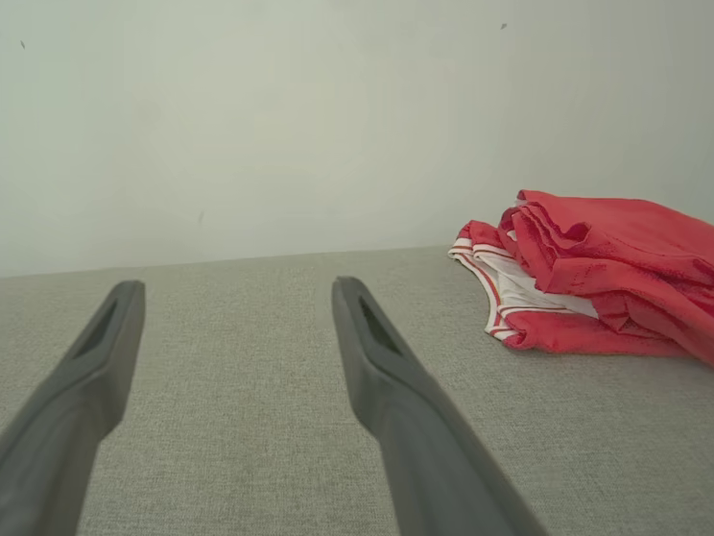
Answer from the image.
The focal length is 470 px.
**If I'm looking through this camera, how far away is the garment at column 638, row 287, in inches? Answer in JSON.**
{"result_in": 12}

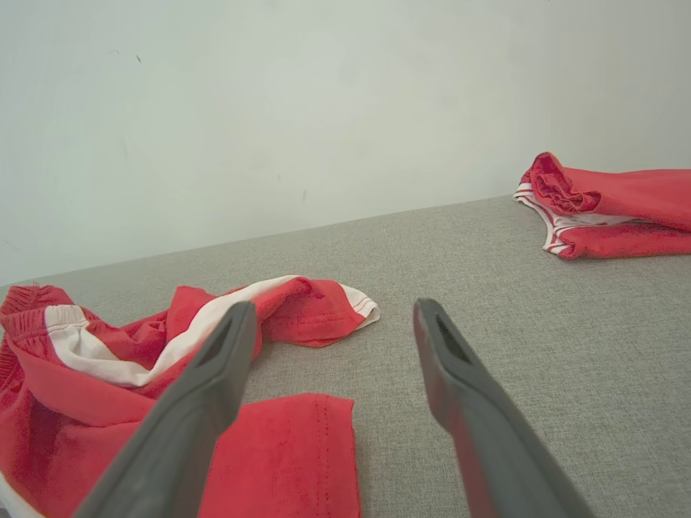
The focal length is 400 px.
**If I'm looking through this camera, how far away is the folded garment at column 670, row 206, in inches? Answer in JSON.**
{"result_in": 12}

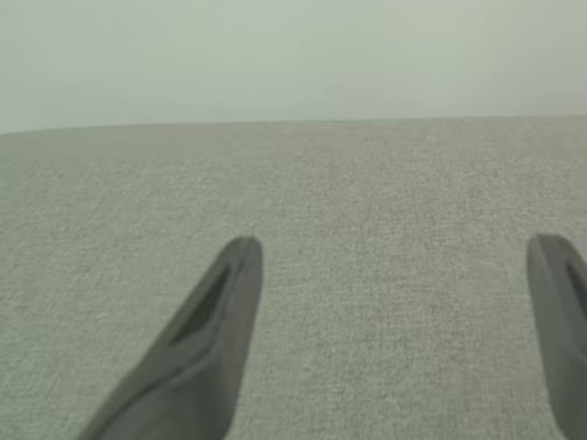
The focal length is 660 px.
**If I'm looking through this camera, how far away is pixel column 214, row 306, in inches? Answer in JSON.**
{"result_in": 4}

